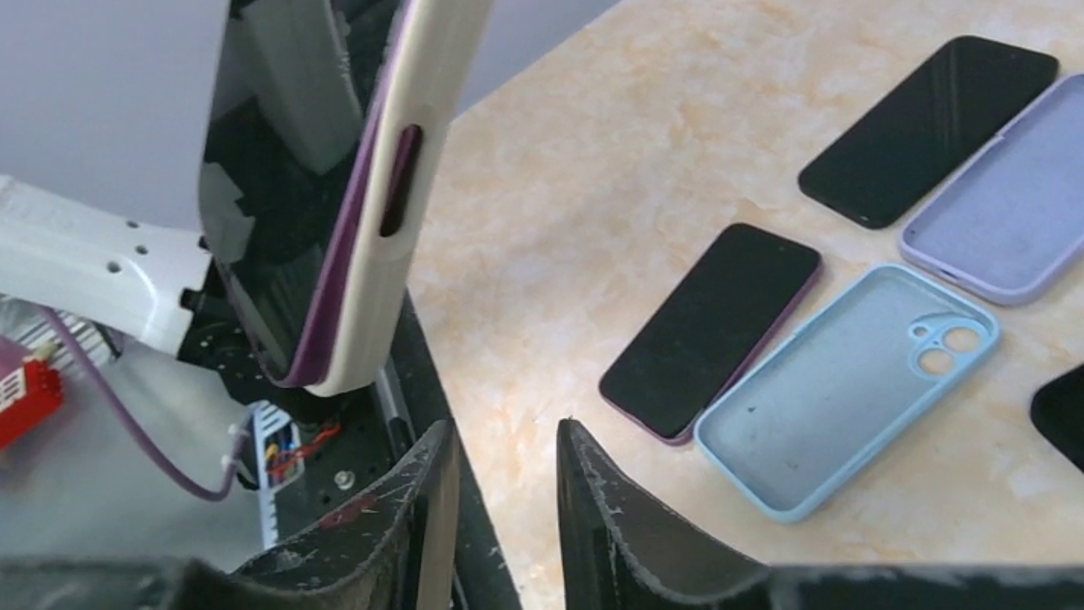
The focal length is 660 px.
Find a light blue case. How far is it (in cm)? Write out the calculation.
Position in the image: (792, 431)
Opposite edges: (735, 481), (950, 292)
Apparent span = √((950 - 735)² + (481 - 292)²) = 286 px
Actual span ≈ 15.1 cm
Depth = focal length × actual span / apparent span = 660 × 15.1 / 286 = 34.8 cm
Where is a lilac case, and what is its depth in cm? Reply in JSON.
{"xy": [1055, 178], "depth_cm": 35.3}
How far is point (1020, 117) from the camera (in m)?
0.373
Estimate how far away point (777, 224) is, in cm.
42.4
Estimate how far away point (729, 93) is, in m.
0.505
